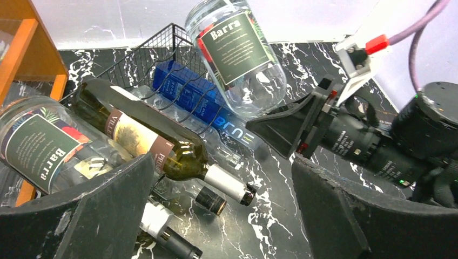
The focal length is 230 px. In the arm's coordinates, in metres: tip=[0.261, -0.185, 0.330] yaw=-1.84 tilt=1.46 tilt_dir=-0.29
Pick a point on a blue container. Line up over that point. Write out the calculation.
Blue container: pixel (228, 122)
Where the gripper would land: (188, 238)
Error right in the picture ≈ 0.066 m
Error up in the picture ≈ 0.235 m
Picture right, in the arm's axes = (cos(yaw), sin(yaw)) = (cos(-1.84), sin(-1.84)) = (-0.266, -0.964)
Picture up, in the arm's axes = (-sin(yaw), cos(yaw)) = (0.964, -0.266)
Move = error right · picture right + error up · picture up = 0.066 · (-0.266, -0.964) + 0.235 · (0.964, -0.266) = (0.209, -0.126) m
Target = tip + move = (0.261, -0.185) + (0.209, -0.126) = (0.470, -0.311) m
Distance to move = √(0.209² + (-0.126)²) = 0.244 m
Lined up before the move (within 0.02 m)? 0.244 ≥ 0.02, so no
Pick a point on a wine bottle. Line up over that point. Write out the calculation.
Wine bottle: pixel (108, 107)
Where the gripper would land: (188, 238)
Error right in the picture ≈ -0.132 m
Error up in the picture ≈ 0.135 m
Picture right, in the arm's axes = (cos(yaw), sin(yaw)) = (cos(-1.84), sin(-1.84)) = (-0.266, -0.964)
Picture up, in the arm's axes = (-sin(yaw), cos(yaw)) = (0.964, -0.266)
Move = error right · picture right + error up · picture up = -0.132 · (-0.266, -0.964) + 0.135 · (0.964, -0.266) = (0.165, 0.091) m
Target = tip + move = (0.261, -0.185) + (0.165, 0.091) = (0.426, -0.094) m
Distance to move = √(0.165² + 0.091²) = 0.188 m
Lined up before the move (within 0.02 m)? 0.188 ≥ 0.02, so no
